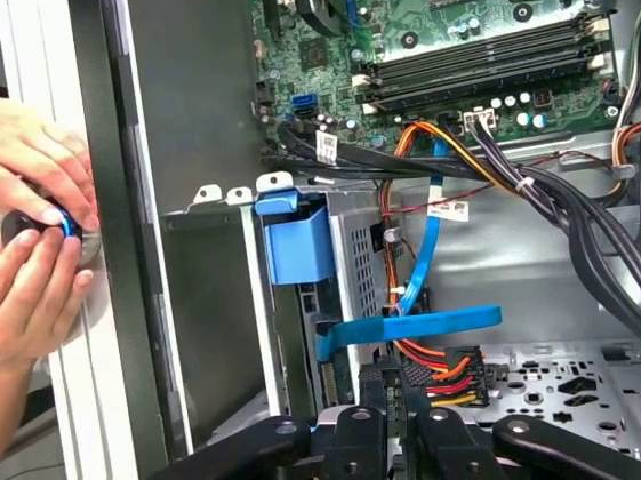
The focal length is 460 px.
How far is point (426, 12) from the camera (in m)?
0.309
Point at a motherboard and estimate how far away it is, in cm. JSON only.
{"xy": [386, 29], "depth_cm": 31.8}
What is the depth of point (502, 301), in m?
0.321
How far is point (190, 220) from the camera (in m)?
0.237
